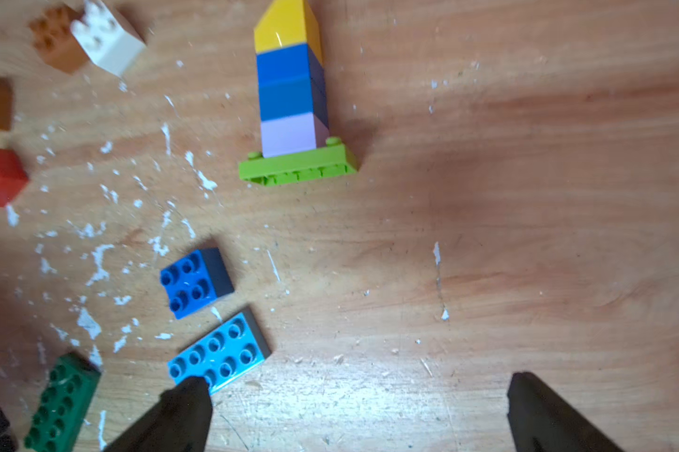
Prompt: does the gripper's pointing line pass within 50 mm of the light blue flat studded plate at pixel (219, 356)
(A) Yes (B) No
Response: B

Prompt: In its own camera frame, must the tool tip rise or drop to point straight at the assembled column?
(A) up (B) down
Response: A

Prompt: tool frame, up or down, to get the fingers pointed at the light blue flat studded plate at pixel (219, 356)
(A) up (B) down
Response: B

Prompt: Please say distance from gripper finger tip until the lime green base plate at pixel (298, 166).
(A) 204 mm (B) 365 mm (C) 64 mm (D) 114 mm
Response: D

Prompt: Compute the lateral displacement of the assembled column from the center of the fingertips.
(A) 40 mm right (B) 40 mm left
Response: B

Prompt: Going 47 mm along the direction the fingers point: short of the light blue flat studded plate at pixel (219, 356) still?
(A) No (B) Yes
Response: B

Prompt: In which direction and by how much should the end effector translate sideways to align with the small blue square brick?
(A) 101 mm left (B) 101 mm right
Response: A

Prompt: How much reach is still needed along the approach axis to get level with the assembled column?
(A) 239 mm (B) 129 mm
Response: B

